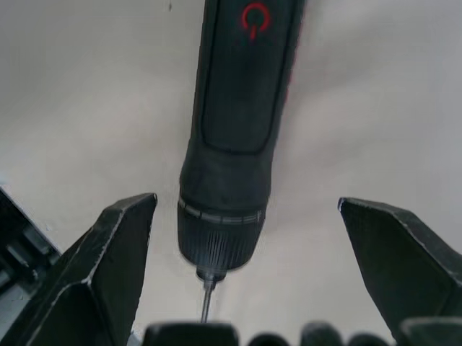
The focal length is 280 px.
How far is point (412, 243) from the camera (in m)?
0.07
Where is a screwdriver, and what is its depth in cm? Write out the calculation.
Position in the image: (234, 138)
Edges: (186, 151), (272, 164)
Size in pixels = √((272 − 186)² + (164 − 151)²) = 87 px
Physical size ≈ 3.5 cm
Depth = focal length × physical size / size in pixels = 280 × 3.5 / 87 = 11.3 cm
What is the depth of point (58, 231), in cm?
16.1
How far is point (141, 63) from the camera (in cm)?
12.5
